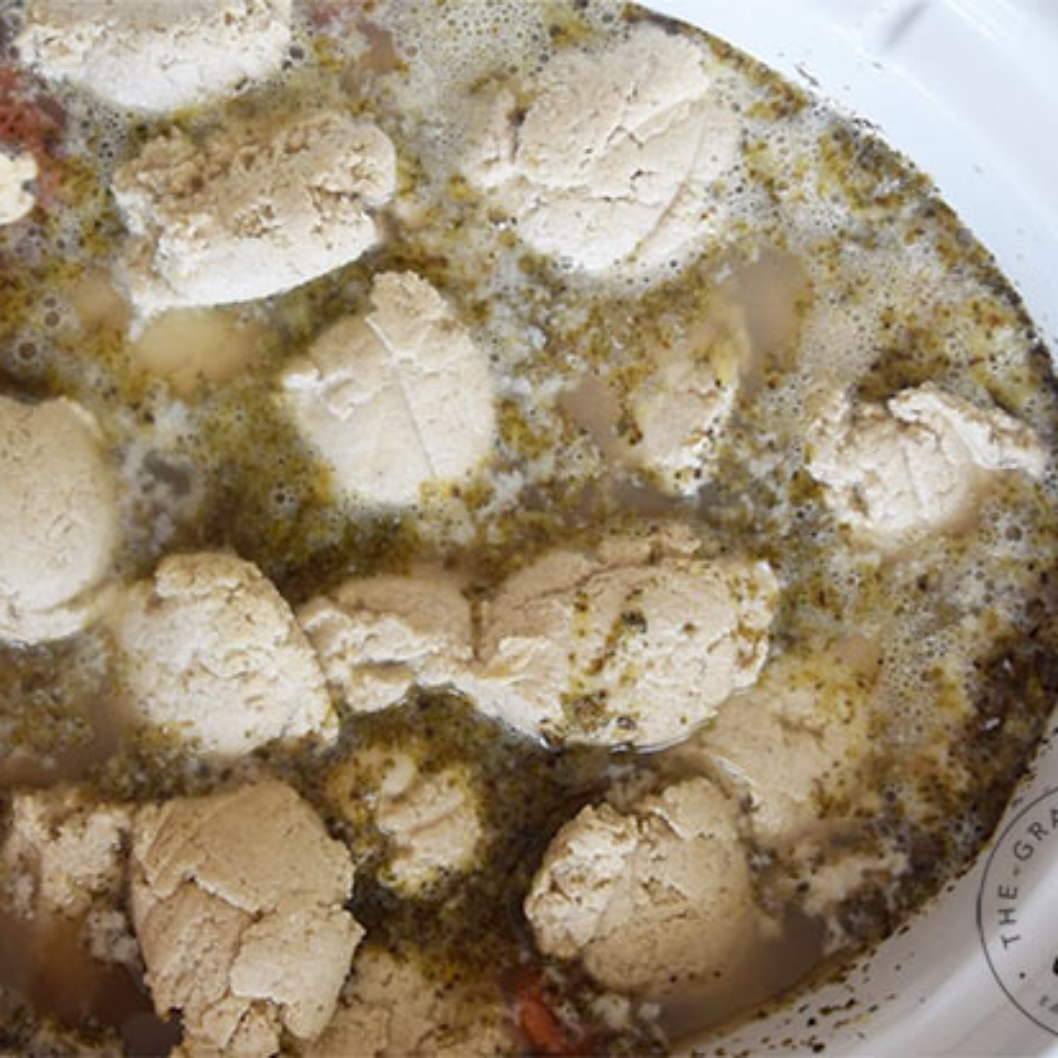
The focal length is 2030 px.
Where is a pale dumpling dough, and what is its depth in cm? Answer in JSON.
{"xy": [623, 639], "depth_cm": 38.3}
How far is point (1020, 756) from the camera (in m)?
0.391
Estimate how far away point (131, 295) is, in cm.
38.5
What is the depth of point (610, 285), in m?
0.395
